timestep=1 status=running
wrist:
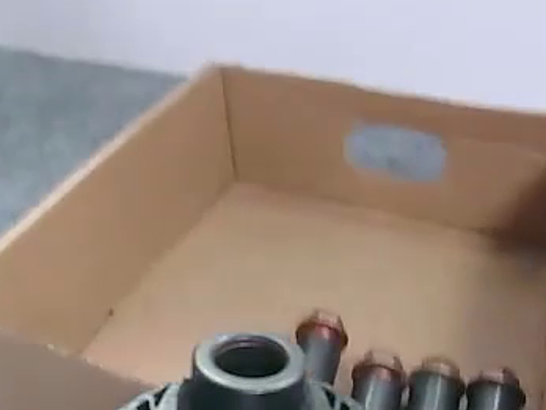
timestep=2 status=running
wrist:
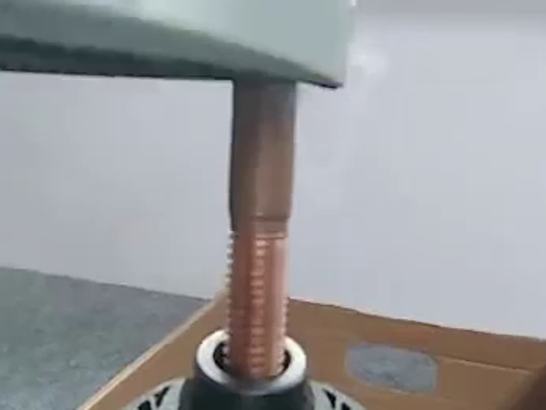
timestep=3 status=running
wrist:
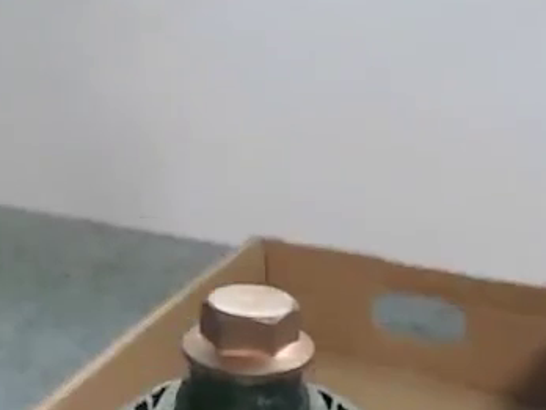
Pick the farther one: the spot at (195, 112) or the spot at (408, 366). the spot at (195, 112)
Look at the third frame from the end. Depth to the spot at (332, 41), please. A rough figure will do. 48 centimetres
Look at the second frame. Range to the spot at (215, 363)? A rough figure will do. 12 centimetres
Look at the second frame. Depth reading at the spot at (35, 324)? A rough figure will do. 50 centimetres
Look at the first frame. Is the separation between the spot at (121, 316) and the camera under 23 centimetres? nope
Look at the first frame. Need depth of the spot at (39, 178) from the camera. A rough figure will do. 40 centimetres
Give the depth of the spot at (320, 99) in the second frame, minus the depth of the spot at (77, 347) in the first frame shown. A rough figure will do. 21 centimetres
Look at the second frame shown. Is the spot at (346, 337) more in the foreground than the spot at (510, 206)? yep
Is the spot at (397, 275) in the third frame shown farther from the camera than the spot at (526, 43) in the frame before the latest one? nope
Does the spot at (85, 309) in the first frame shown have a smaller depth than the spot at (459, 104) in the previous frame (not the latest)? yep
